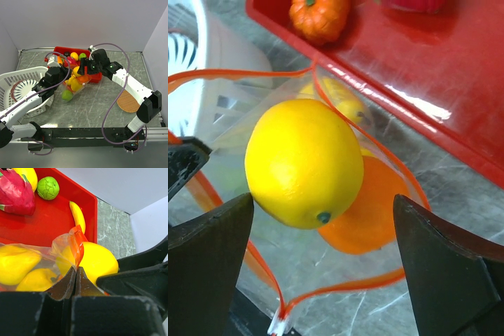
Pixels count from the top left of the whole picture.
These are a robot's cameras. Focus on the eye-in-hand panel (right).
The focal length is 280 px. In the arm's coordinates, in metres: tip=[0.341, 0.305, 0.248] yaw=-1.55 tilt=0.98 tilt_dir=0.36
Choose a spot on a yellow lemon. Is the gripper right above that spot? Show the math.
Yellow lemon: pixel (304, 162)
Spot straight below the gripper: (321, 200)
Gap right in the picture ≈ 0.000 m
Gap up in the picture ≈ 0.020 m
Picture right, in the arm's axes = (cos(yaw), sin(yaw)) = (cos(-1.55), sin(-1.55)) = (0.021, -1.000)
Picture up, in the arm's axes = (-sin(yaw), cos(yaw)) = (1.000, 0.021)
Move = gap right · picture right + gap up · picture up = 0.000 · (0.021, -1.000) + 0.020 · (1.000, 0.021) = (0.020, 0.000) m
Target = tip + move = (0.341, 0.305) + (0.020, 0.000) = (0.361, 0.305) m
Distance to move = √(0.020² + 0.000²) = 0.02000 m
Lined up (within 0.02 m)? 0.02000 ≥ 0.02, so no
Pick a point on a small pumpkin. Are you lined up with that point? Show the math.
Small pumpkin: pixel (318, 17)
Spot straight below the gripper: (321, 200)
Gap right in the picture ≈ -0.100 m
Gap up in the picture ≈ 0.213 m
Picture right, in the arm's axes = (cos(yaw), sin(yaw)) = (cos(-1.55), sin(-1.55)) = (0.021, -1.000)
Picture up, in the arm's axes = (-sin(yaw), cos(yaw)) = (1.000, 0.021)
Move = gap right · picture right + gap up · picture up = -0.100 · (0.021, -1.000) + 0.213 · (1.000, 0.021) = (0.211, 0.104) m
Target = tip + move = (0.341, 0.305) + (0.211, 0.104) = (0.552, 0.409) m
Distance to move = √(0.211² + 0.104²) = 0.235 m
Lined up (within 0.02 m)? 0.235 ≥ 0.02, so no
